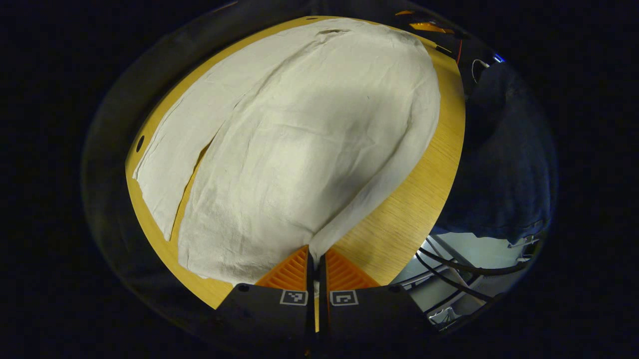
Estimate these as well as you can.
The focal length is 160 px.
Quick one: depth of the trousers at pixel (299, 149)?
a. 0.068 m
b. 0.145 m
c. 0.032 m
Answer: b.
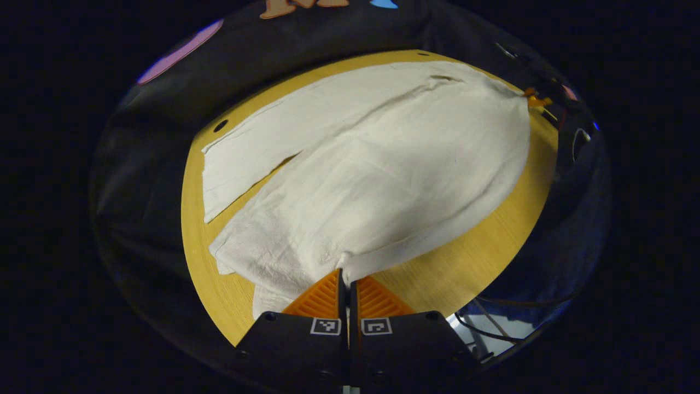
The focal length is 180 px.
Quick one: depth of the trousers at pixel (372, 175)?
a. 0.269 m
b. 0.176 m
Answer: b.
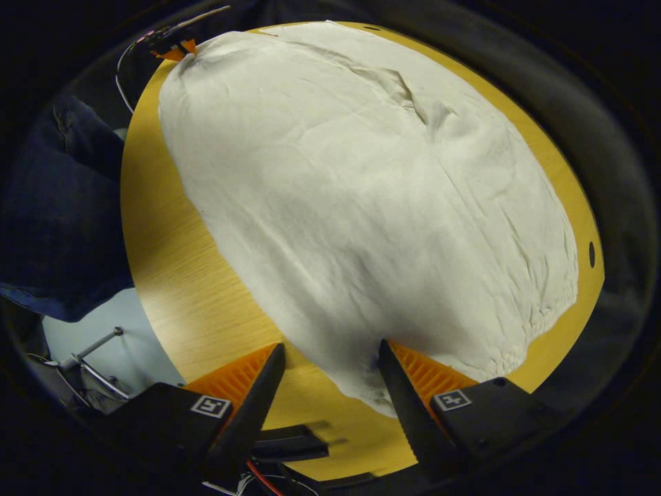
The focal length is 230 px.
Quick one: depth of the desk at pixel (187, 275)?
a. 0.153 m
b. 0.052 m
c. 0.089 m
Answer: a.
